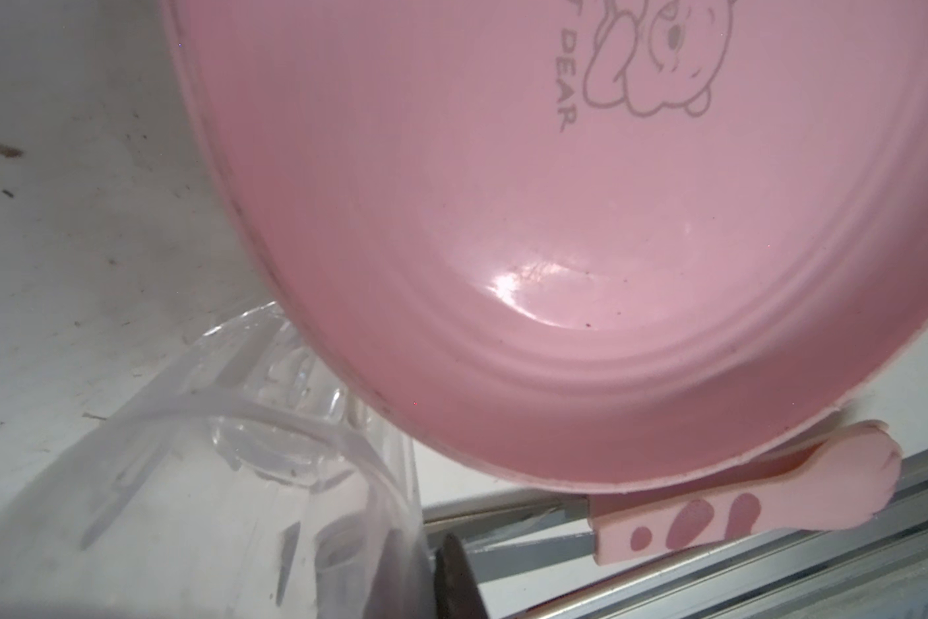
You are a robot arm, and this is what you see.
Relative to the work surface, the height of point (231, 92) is 49mm.
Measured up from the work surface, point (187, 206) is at 0mm.
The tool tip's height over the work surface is 62mm.
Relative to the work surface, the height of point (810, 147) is 23mm.
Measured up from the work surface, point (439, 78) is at 28mm.
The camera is 130mm above the work surface.
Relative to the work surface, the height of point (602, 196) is 25mm.
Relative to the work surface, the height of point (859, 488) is 22mm.
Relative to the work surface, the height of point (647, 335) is 26mm.
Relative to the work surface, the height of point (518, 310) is 27mm.
